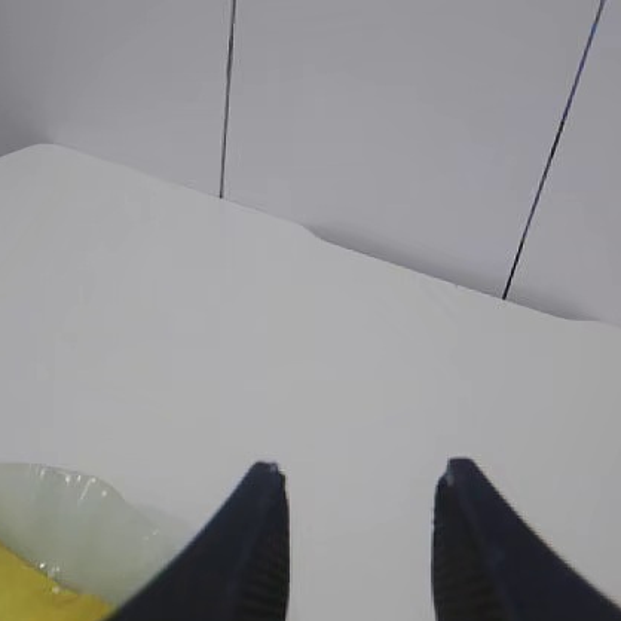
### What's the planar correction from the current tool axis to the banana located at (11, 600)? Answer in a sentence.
The alignment correction needed for the banana located at (11, 600) in the end effector's frame is 195 millimeters left and 242 millimeters down.

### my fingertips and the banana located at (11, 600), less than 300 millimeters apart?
Nope

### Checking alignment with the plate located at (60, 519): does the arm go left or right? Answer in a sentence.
From the hand's current position, the plate located at (60, 519) is to the left.

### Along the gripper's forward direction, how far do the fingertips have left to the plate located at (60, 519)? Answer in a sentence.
The along-axis distance from the fingertips to the plate located at (60, 519) works out to 287 millimeters.

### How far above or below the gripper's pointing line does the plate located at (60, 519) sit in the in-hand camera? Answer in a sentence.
Looking through the wrist camera, the vertical separation between the gripper's forward line and the plate located at (60, 519) is 236 millimeters down.

